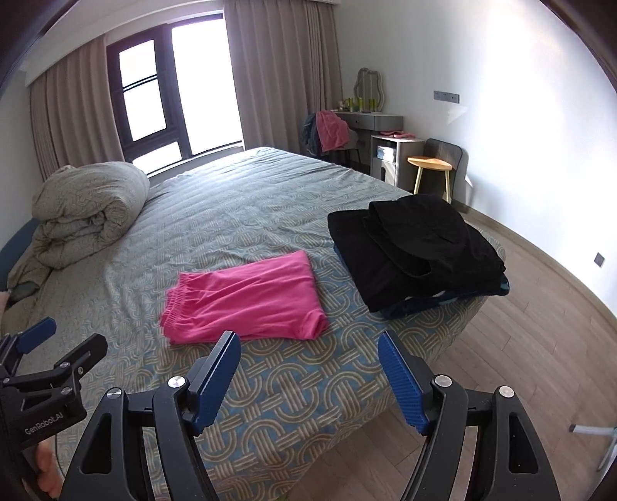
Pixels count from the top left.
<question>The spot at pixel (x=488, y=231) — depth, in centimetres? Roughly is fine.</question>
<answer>Its depth is about 152cm.</answer>
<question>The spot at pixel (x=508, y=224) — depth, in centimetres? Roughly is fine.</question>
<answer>Its depth is about 140cm.</answer>
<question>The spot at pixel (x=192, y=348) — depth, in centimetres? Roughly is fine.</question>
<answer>Its depth is about 36cm.</answer>
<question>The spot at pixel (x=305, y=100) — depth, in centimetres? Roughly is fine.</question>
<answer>Its depth is about 201cm.</answer>
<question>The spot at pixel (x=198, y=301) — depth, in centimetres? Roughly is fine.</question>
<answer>Its depth is about 42cm.</answer>
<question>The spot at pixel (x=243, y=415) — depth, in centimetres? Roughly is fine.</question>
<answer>Its depth is about 26cm.</answer>
